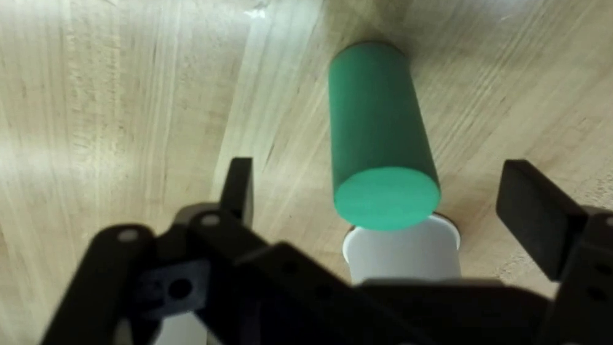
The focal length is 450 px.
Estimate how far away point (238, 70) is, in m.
0.228
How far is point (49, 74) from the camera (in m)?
0.233
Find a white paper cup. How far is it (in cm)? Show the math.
Pixel: (410, 253)
Edge pixels: (342, 250), (458, 246)
Apparent size = √((458 − 342)² + (250 − 246)²) = 116 px
Actual size ≈ 7.5 cm
Depth = focal length × actual size ÷ apparent size = 450 × 7.5 ÷ 116 = 29.1 cm
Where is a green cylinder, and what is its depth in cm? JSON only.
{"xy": [385, 184], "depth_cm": 15.1}
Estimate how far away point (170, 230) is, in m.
0.118
